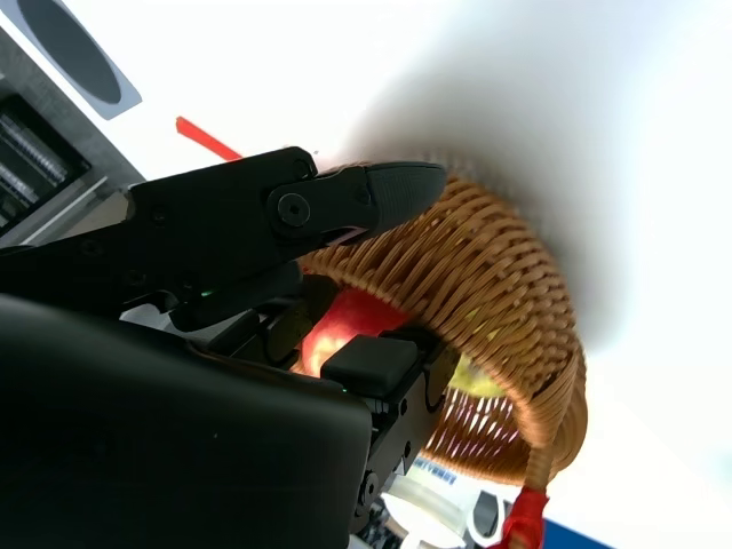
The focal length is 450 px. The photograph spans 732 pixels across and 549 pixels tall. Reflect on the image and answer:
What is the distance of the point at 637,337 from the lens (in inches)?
9.70

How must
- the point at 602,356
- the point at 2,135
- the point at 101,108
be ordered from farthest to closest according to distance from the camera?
1. the point at 2,135
2. the point at 101,108
3. the point at 602,356

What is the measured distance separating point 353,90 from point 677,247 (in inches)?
6.32

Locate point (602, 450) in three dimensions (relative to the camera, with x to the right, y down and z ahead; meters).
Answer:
(0.193, 0.143, 0.371)

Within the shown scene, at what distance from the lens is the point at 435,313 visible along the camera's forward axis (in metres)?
0.163

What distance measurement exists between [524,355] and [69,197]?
10.762ft

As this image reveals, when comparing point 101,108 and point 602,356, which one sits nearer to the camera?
point 602,356

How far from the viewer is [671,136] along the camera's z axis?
0.157 meters

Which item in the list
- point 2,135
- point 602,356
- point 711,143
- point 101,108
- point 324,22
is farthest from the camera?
point 2,135

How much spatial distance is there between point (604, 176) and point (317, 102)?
0.464 feet

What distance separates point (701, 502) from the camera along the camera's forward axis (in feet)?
1.136

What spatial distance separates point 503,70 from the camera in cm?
16.9

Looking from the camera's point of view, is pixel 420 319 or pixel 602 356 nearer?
pixel 420 319

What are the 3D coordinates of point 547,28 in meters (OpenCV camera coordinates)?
(0.059, -0.083, 0.149)

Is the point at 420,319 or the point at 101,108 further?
the point at 101,108

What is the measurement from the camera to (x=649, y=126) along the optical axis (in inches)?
6.21

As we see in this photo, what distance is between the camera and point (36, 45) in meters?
0.337

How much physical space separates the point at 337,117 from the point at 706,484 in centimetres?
36.2

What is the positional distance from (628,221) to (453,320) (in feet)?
0.317

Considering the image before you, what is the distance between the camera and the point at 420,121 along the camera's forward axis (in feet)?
0.679

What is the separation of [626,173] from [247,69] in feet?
0.628

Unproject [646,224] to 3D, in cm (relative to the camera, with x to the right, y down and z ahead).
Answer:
(11.8, -2.3, 19.0)

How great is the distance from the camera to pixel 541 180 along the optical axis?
0.199 m
